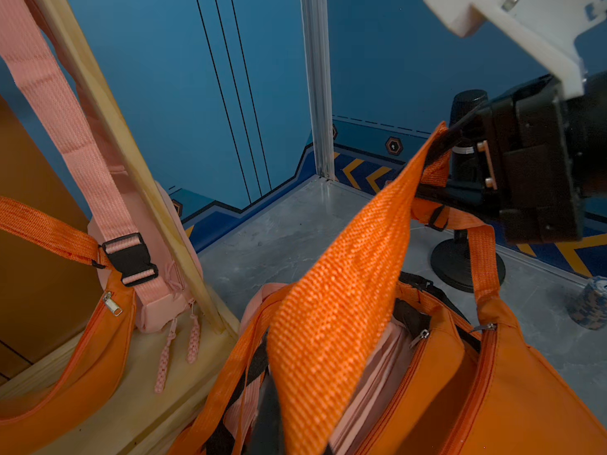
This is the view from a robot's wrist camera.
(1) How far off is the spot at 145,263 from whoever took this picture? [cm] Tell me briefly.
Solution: That's 33.8cm.
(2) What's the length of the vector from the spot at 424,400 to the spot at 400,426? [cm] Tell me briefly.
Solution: It's about 3.2cm.
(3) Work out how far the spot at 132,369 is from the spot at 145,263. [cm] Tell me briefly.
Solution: About 21.5cm.
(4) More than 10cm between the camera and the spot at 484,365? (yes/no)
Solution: yes
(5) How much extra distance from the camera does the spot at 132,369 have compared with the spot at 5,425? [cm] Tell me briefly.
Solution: 15.8cm.
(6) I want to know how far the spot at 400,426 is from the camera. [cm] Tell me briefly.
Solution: Maybe 24.3cm.
